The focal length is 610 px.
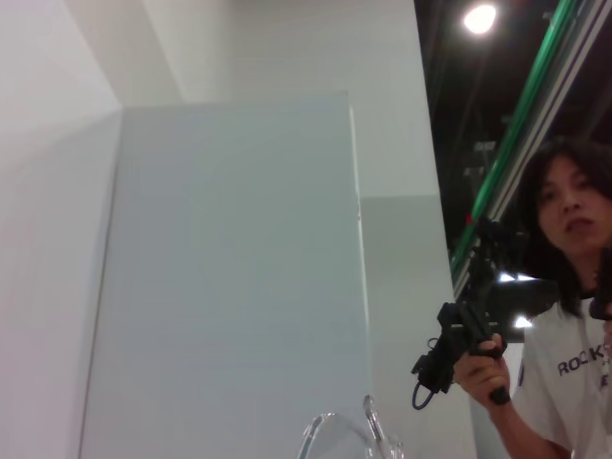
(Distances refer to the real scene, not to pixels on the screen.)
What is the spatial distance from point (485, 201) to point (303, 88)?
2.48 meters

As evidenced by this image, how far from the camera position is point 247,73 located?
235.8 cm

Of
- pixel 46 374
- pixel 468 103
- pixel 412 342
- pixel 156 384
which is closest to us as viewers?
pixel 46 374

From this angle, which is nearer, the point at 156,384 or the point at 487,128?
the point at 156,384

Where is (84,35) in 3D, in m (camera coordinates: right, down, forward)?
(-0.324, -0.284, 0.893)

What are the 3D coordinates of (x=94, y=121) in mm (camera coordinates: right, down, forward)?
(-315, -162, 907)

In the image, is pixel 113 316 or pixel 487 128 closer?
pixel 113 316

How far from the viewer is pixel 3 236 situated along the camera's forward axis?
2.068 feet

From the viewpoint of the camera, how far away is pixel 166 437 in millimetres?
794

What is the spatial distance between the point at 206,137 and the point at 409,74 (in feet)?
5.06

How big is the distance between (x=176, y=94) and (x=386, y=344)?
97.3 centimetres

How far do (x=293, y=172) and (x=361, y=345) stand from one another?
0.30m

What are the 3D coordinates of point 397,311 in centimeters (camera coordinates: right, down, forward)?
(28.7, 25.8, 190.6)

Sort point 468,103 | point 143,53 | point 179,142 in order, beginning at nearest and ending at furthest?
point 179,142 < point 143,53 < point 468,103

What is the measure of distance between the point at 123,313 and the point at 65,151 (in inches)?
9.43

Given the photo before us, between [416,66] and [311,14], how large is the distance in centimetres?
49.0

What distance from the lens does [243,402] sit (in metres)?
0.81

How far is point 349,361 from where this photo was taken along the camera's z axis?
82.6 cm

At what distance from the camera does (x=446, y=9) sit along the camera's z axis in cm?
379.1

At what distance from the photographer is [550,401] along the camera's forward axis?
1.00m

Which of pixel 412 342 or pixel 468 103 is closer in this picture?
pixel 412 342

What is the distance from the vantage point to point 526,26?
370.5 centimetres

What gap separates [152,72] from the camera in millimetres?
1236
